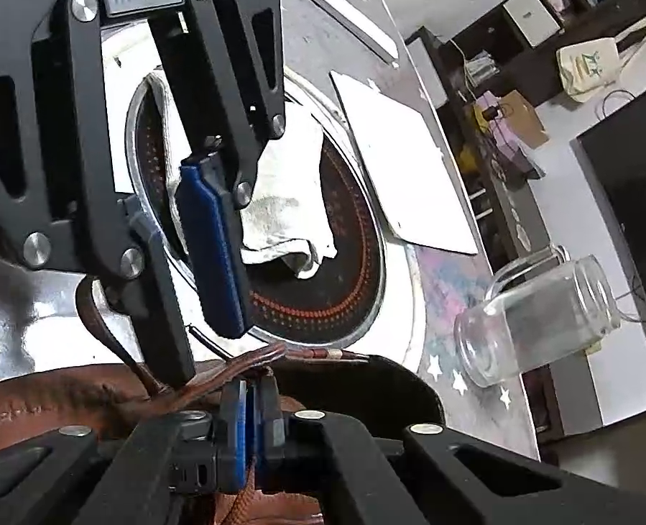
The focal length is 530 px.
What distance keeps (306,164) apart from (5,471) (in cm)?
32.4

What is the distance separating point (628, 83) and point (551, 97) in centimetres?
43.3

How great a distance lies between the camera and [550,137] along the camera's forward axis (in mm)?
2431

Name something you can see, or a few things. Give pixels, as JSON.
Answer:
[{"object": "brown lace", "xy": [231, 363]}]

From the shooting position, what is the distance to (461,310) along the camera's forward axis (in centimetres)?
48.8

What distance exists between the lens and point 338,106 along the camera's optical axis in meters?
0.482

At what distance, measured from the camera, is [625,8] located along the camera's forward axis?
6.498 feet

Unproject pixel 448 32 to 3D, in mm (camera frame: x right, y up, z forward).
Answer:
(664, 1156, 2512)

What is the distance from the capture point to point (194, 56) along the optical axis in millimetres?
130

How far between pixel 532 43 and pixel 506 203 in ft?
2.694

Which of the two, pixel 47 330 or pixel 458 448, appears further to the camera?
pixel 47 330

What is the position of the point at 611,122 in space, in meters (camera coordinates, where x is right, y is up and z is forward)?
(1.360, 0.631, 2.175)

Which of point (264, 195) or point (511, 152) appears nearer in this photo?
point (264, 195)

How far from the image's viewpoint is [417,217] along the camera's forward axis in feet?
1.613

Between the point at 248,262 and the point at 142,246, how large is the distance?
170 mm

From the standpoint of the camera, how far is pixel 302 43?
0.493 meters

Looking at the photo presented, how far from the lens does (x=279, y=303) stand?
315mm
